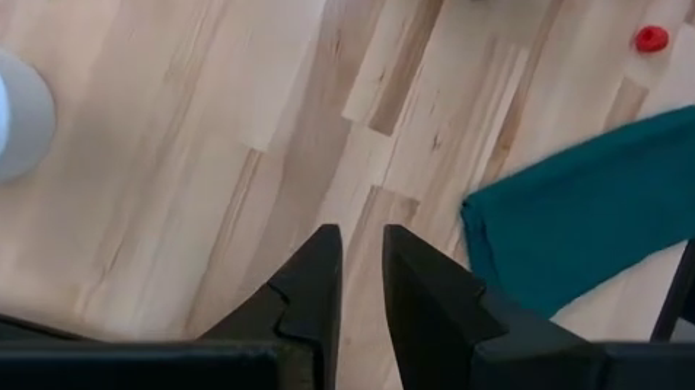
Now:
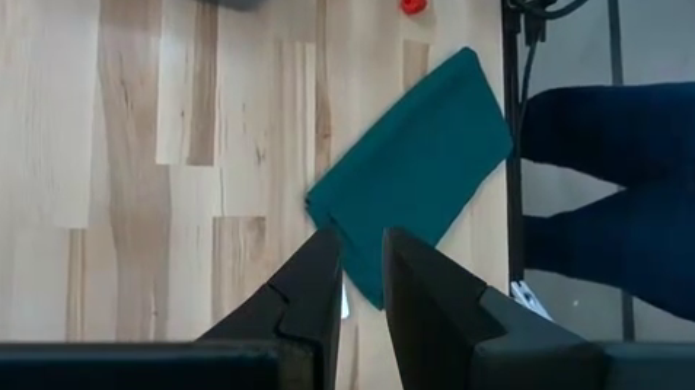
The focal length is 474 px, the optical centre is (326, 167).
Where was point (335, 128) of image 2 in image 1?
[518, 143]
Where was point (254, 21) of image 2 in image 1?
[479, 10]
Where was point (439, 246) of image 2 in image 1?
[577, 301]
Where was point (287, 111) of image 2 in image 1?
[478, 109]
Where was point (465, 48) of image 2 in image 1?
[692, 106]
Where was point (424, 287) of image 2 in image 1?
on the gripper
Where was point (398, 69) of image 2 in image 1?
[606, 105]
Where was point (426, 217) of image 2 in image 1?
[577, 266]
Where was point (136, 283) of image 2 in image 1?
[286, 216]
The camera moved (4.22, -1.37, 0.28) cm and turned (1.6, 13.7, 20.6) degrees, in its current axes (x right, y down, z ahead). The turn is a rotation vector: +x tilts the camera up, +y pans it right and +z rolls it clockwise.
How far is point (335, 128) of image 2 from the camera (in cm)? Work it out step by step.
Same point in image 1: (518, 143)
Lens distortion: small
Without the rotation = (518, 143) rotated by (-1.6, -13.7, -20.6) degrees = (381, 115)
Parallax in x = 381 - 335 = 46 px
Pixels from centre = 381 - 326 = 55 px
Depth = (focal length * move right - pixels from centre * move ahead) / parallax = (474 * 4.22 - 55 * 0.28) / 46 = (2000.28 - 15.4) / 46 = 1984.88 / 46 = 43.1 cm
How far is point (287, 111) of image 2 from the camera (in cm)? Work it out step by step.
Same point in image 1: (478, 109)
Lens distortion: small
Without the rotation = (478, 109) rotated by (-1.6, -13.7, -20.6) degrees = (336, 96)
Parallax in x = 336 - 287 = 49 px
Pixels from centre = 336 - 326 = 10 px
Depth = (focal length * move right - pixels from centre * move ahead) / parallax = (474 * 4.22 - 10 * 0.28) / 49 = (2000.28 - 2.8) / 49 = 1997.48 / 49 = 40.8 cm
